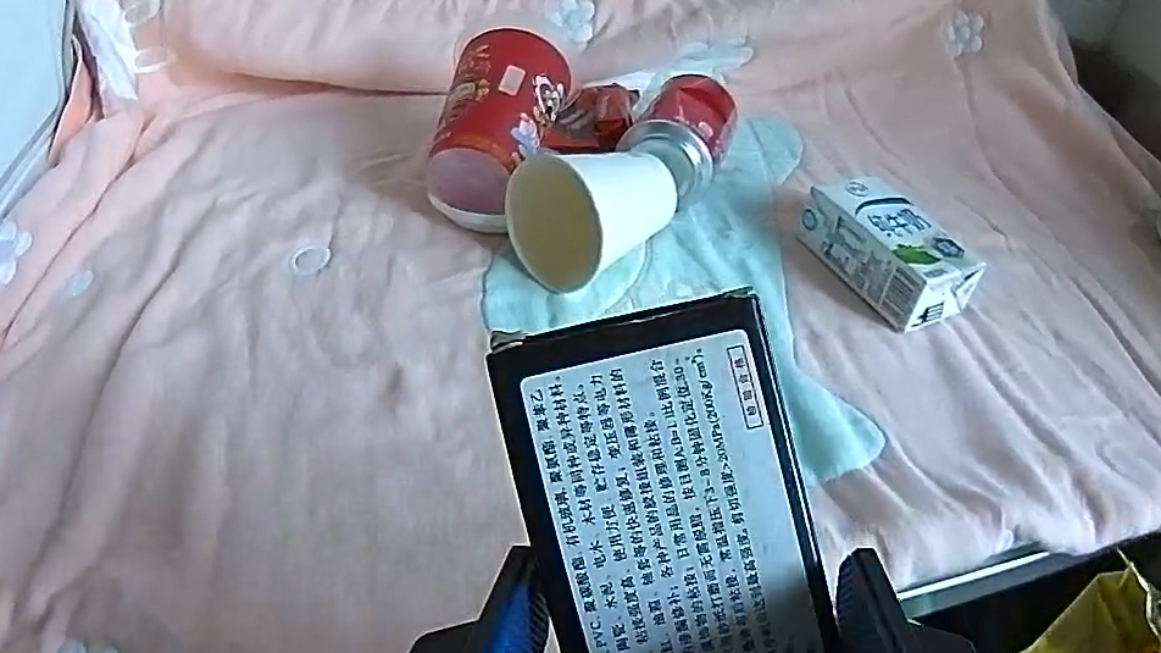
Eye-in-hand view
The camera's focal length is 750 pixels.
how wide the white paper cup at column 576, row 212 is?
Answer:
~93 mm
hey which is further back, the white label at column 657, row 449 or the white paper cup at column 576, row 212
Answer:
The white paper cup
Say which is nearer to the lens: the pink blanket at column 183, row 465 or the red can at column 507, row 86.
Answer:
The pink blanket
